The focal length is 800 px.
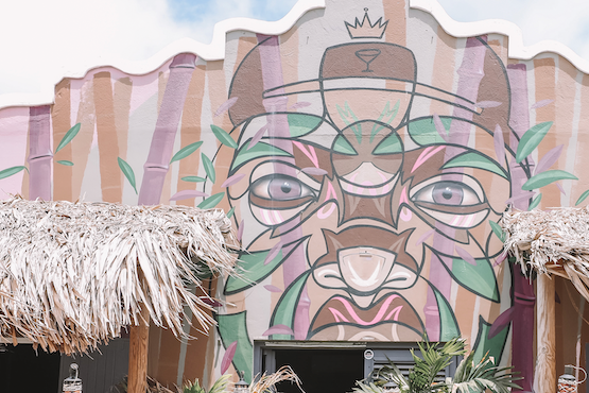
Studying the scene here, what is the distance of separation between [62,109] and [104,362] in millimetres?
2364

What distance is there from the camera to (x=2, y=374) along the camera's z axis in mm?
7081

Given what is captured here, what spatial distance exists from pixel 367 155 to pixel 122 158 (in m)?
2.15

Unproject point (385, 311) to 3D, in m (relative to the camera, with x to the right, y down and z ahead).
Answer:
(0.76, 0.96, 6.61)

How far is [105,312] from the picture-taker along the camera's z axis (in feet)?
16.4

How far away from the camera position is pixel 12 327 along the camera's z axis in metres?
5.20

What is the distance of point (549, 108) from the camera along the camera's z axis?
275 inches

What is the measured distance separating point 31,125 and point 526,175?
4.43 m

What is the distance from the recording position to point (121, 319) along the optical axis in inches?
199

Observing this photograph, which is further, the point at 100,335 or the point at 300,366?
the point at 300,366

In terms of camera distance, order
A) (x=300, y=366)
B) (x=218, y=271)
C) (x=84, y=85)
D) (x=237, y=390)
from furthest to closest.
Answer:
1. (x=300, y=366)
2. (x=84, y=85)
3. (x=218, y=271)
4. (x=237, y=390)

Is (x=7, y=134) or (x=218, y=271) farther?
(x=7, y=134)

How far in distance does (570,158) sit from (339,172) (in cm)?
203

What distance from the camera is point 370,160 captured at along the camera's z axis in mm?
7005

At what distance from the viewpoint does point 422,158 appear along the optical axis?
6938mm

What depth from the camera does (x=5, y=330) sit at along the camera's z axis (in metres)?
5.17

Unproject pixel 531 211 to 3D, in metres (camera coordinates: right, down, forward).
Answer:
(1.87, 0.11, 6.18)

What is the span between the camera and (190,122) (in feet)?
24.3

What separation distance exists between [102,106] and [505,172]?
143 inches

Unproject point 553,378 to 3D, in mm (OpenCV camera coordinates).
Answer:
(1632, 1144, 4820)

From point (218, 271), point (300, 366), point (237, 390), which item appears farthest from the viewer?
point (300, 366)

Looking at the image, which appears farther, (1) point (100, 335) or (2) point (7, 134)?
(2) point (7, 134)

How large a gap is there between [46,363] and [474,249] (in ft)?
12.2
